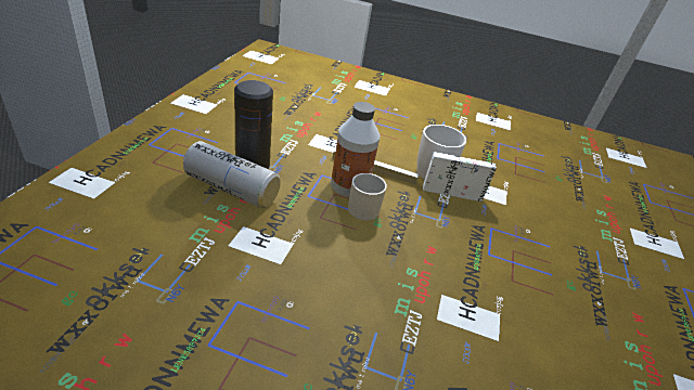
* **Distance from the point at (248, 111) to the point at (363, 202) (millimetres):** 201 millimeters
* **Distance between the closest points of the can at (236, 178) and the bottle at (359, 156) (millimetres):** 85 millimeters
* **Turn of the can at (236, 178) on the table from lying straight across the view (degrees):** 26 degrees
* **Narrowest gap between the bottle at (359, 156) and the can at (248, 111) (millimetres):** 98 millimeters
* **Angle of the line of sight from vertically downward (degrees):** 52 degrees
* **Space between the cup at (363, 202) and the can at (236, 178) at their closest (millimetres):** 100 millimeters
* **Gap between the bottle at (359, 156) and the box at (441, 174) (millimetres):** 89 millimeters
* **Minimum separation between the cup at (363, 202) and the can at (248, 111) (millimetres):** 139 millimeters
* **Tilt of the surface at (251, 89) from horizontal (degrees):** 1 degree
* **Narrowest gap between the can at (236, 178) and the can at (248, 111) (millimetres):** 11 millimeters
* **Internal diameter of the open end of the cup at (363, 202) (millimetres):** 45 millimeters
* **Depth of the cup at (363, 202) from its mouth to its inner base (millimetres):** 41 millimeters
